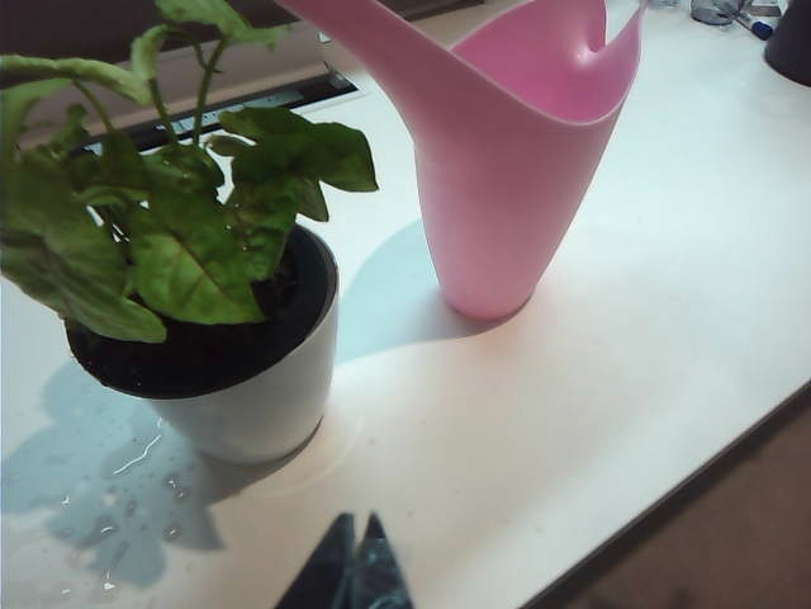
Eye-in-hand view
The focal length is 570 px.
The forward distance from the fingertips along the gripper's pointing direction to the pot @ 243,387 is 16 centimeters.
With the gripper as reference, the pot @ 243,387 sits to the left.
